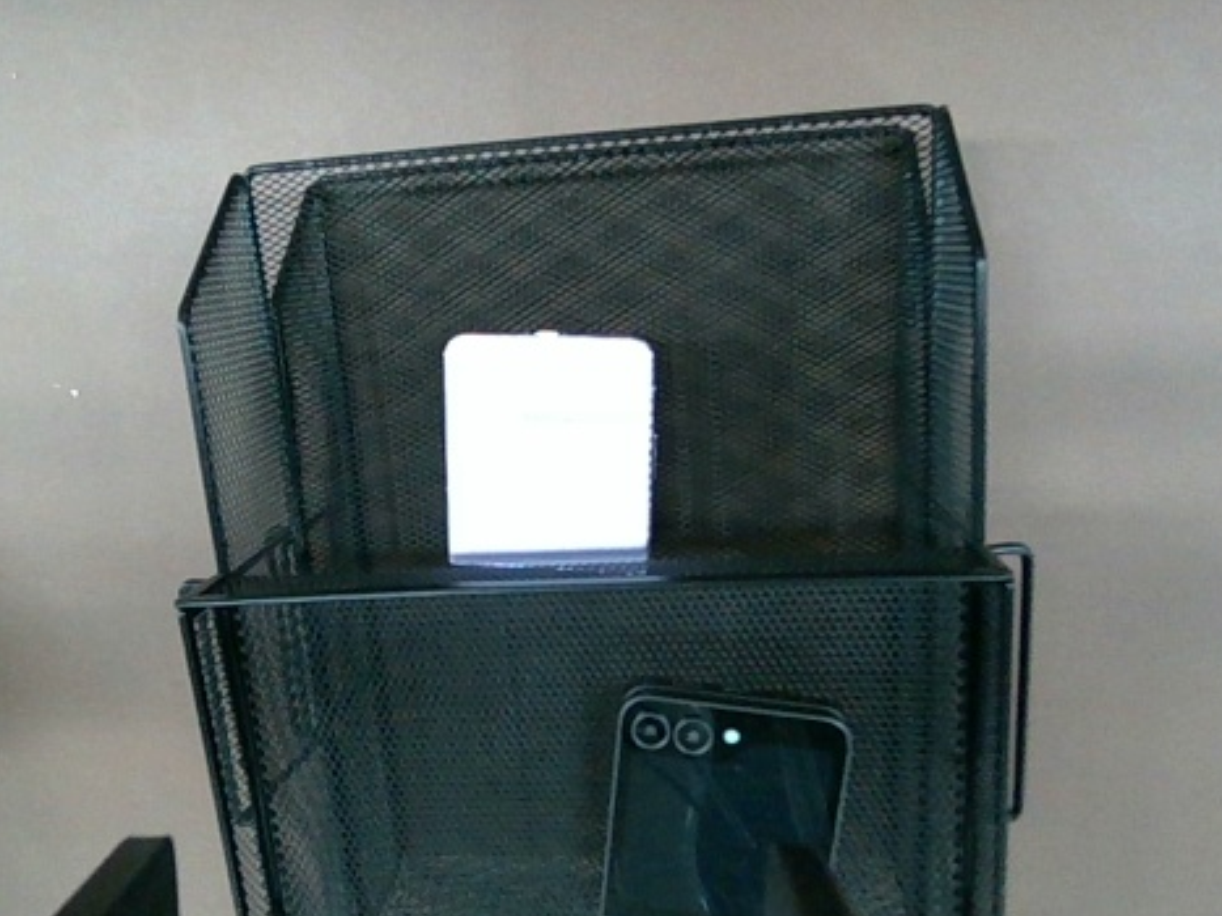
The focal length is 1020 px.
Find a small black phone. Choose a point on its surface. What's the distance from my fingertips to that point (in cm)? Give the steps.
Where the fingertips would meet: pixel (481, 870), depth ≈ 16.4 cm
Small black phone: pixel (726, 778), depth ≈ 31.5 cm
Forward = object depth - fingertip depth = 31.5 - 16.4 = 15.1 cm
Right of the fingertips ≈ 6.6 cm
Down from the fingertips ≈ 2.7 cm
Total distance = √(forward² + right² + down²) = √(15.1² + 6.6² + 2.7²) = 16.7 cm
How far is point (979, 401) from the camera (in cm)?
29.5
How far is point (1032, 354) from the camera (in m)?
0.407
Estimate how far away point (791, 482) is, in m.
0.432
